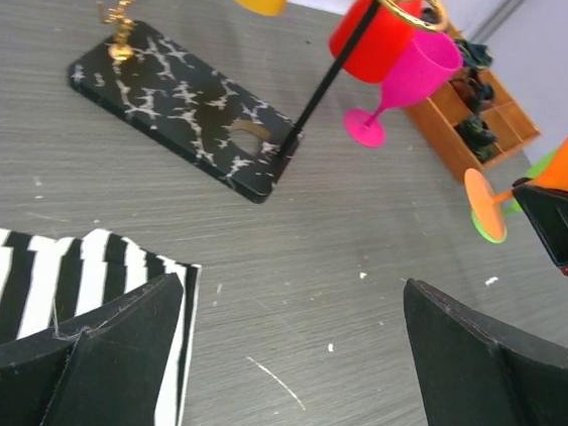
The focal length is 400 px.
**Please estimate the fingertips' distance from the striped cloth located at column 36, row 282.
A) 29 cm
B) 19 cm
C) 42 cm**
A

